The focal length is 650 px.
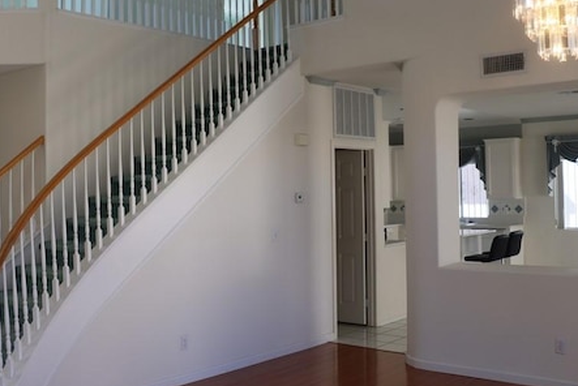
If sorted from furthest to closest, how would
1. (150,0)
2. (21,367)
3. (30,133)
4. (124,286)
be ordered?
(150,0) → (30,133) → (124,286) → (21,367)

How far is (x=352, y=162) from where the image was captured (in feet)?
25.4

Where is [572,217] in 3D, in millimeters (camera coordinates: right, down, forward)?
(4330, 365, 10048)

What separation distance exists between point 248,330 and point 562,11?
148 inches

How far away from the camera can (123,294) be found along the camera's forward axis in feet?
15.9

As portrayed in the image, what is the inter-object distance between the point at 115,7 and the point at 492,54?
3.67 metres

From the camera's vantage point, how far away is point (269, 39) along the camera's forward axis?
698 cm

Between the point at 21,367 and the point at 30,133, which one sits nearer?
the point at 21,367

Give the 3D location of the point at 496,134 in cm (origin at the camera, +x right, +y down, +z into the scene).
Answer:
(328, -92, 1030)

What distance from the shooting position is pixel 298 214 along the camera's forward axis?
6.57 metres

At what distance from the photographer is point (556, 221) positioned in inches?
396

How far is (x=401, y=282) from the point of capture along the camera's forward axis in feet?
26.2

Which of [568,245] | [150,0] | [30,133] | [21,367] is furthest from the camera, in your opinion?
[568,245]

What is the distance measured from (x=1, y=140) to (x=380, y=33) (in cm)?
377

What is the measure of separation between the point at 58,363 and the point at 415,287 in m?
3.13

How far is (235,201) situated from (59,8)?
7.88ft

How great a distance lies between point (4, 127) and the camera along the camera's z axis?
20.2ft

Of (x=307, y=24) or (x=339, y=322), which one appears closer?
(x=307, y=24)

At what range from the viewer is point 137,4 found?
21.3 ft

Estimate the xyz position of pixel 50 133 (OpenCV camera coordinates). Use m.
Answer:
(-2.15, -0.53, 5.74)

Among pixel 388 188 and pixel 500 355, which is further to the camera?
pixel 388 188

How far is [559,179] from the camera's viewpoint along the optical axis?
10040 mm

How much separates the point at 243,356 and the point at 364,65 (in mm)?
2938
